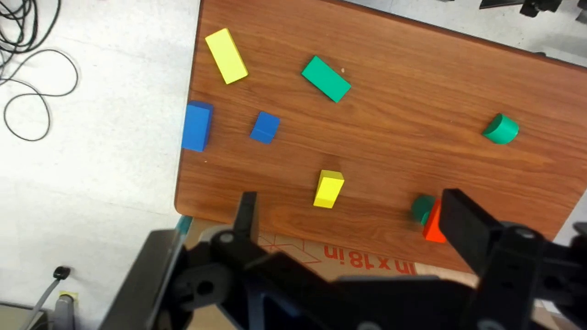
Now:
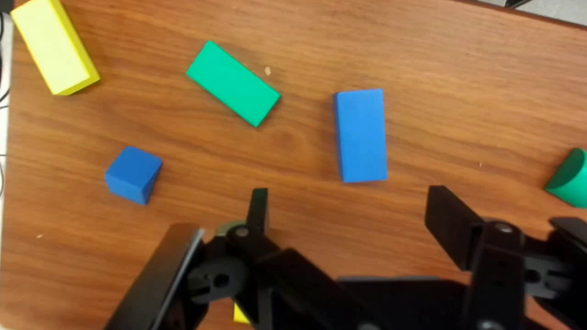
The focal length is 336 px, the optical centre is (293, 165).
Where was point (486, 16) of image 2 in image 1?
[461, 43]
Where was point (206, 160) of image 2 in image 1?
[304, 119]
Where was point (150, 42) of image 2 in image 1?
[277, 53]
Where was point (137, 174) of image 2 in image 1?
[270, 127]
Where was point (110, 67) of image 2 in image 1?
[253, 66]
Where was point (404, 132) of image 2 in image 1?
[413, 104]
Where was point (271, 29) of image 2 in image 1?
[346, 47]
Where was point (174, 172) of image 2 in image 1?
[286, 125]
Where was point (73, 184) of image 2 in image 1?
[228, 132]
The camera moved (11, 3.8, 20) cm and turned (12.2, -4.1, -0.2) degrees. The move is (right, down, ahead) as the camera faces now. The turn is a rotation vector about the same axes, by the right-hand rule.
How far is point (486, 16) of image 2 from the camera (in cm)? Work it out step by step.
Same point in image 1: (461, 43)
Lens distortion: small
Corrected for the turn = (461, 43) rotated by (-12.2, 4.1, 0.2) degrees = (483, 117)
Shift in y = 117 - 16 = 101 px
Pixels from centre = 117 - 165 = -48 px
Depth = (focal length × move down - pixels from centre × move ahead) / shift = (336 × 3.8 - (-48) × 20) / 101 = (1276.8 - (-960)) / 101 = 2236.8 / 101 = 22.1 cm
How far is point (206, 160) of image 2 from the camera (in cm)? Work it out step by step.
Same point in image 1: (304, 119)
Lens distortion: small
Corrected for the turn = (304, 119) rotated by (-12.2, 4.1, 0.2) degrees = (328, 191)
Shift in x = 328 - 206 = 122 px
Pixels from centre = 328 - 293 = 35 px
Depth = (focal length × move right - pixels from centre × move ahead) / shift = (336 × 11 - 35 × 20) / 122 = (3696 - 700) / 122 = 2996 / 122 = 24.6 cm
